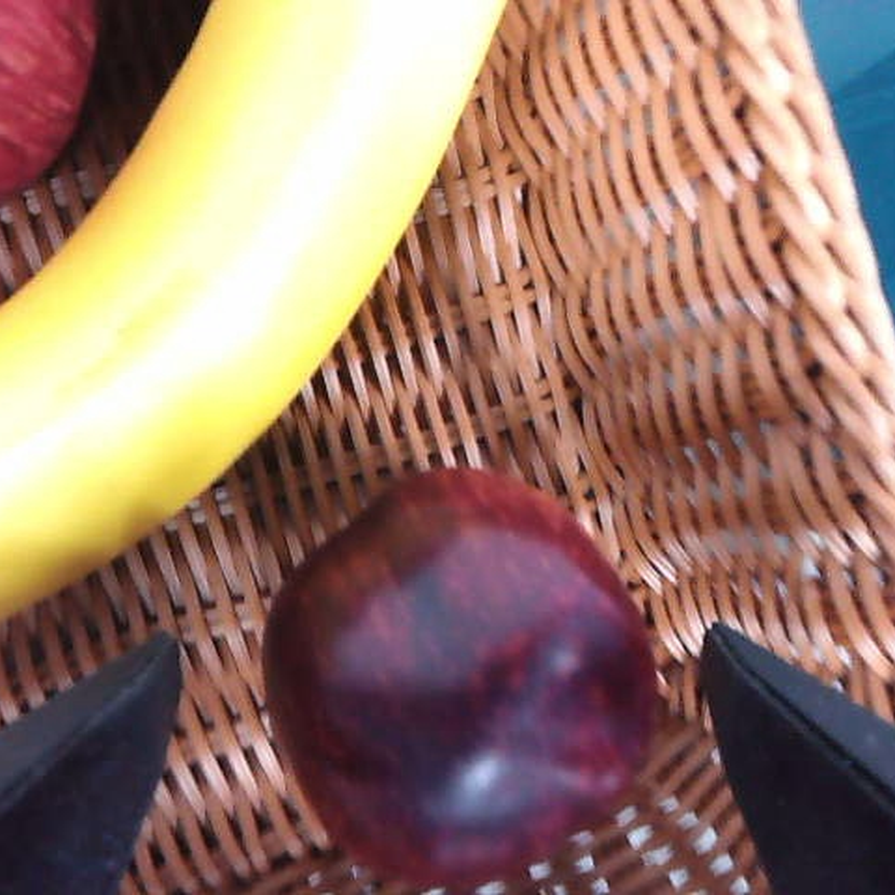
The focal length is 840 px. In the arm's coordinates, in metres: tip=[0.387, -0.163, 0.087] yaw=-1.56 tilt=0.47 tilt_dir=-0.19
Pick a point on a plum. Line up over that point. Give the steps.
Plum: at (457, 681)
Spot straight below the gripper: (451, 652)
Error right in the image: about 0.000 m
Error up in the image: about -0.002 m
Image right, in the arm's axes = (cos(yaw), sin(yaw)) = (cos(-1.56), sin(-1.56)) = (0.011, -1.000)
Image up, in the arm's axes = (-sin(yaw), cos(yaw)) = (1.000, 0.011)
Move = error right * image right + error up * image up = 0.000 * (0.011, -1.000) + (-0.002) * (1.000, 0.011) = (-0.002, 0.000) m
New position = tip + move = (0.387, -0.163) + (-0.002, 0.000) = (0.385, -0.163) m
Length of the move = sqrt((-0.002)^2 + 0.000^2) = 0.002 m
Lined up already (within 0.02 m)? 0.002 < 0.02, so yes
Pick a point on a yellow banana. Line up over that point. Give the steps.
Yellow banana: at (153, 353)
Spot straight below the gripper: (451, 652)
Error right in the image: about -0.044 m
Error up in the image: about 0.044 m
Image right, in the arm's axes = (cos(yaw), sin(yaw)) = (cos(-1.56), sin(-1.56)) = (0.011, -1.000)
Image up, in the arm's axes = (-sin(yaw), cos(yaw)) = (1.000, 0.011)
Move = error right * image right + error up * image up = -0.044 * (0.011, -1.000) + 0.044 * (1.000, 0.011) = (0.044, 0.044) m
New position = tip + move = (0.387, -0.163) + (0.044, 0.044) = (0.431, -0.119) m
Length of the move = sqrt(0.044^2 + 0.044^2) = 0.062 m
Lined up already (within 0.02 m)? 0.062 >= 0.02, so no
